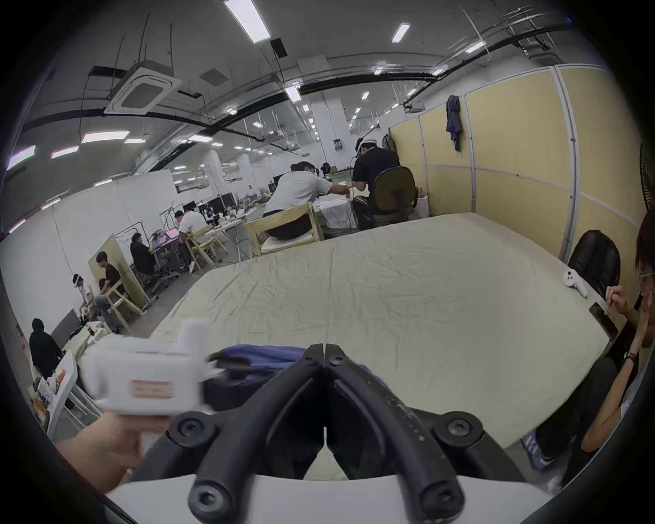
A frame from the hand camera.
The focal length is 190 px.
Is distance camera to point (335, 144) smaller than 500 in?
yes
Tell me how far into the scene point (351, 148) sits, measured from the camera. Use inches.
225.8 in
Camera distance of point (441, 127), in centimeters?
142.9 cm
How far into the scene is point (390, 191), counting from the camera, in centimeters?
149.1 cm
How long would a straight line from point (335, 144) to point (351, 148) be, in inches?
23.1 in
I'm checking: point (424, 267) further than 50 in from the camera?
no
